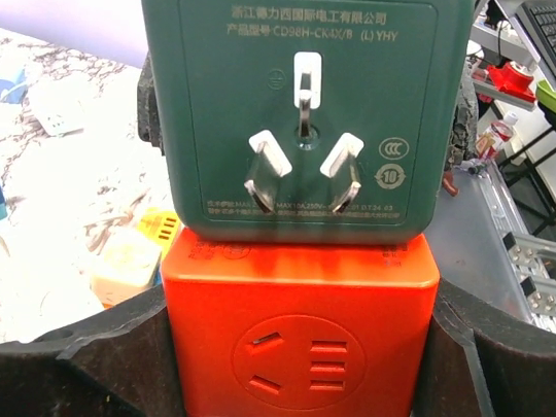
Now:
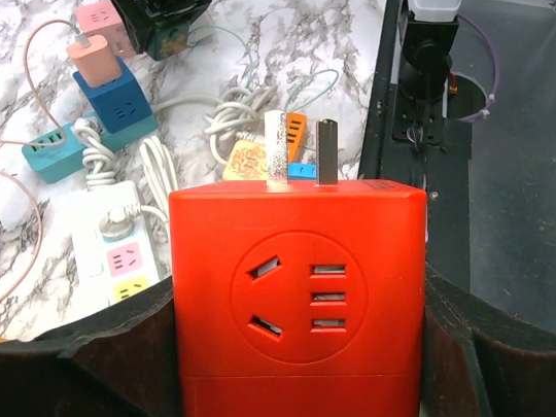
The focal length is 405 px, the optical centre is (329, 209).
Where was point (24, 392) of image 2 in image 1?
on the gripper
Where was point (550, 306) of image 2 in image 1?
hidden
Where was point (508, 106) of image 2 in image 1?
hidden
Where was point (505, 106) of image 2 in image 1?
hidden
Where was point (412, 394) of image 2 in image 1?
on the gripper
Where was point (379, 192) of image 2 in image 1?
moved
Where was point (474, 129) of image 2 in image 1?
hidden
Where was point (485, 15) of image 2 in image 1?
hidden
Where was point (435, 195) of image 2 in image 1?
hidden
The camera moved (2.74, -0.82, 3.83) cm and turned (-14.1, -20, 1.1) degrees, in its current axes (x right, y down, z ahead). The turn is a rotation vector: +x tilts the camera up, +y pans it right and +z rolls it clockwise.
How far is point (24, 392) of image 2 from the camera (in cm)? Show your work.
Same point in image 1: it moves with the camera, so can't triangulate
Estimated depth ≈ 5.0 cm
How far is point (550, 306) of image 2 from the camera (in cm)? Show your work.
Same point in image 1: hidden, so can't triangulate
Estimated depth ≈ 47.1 cm
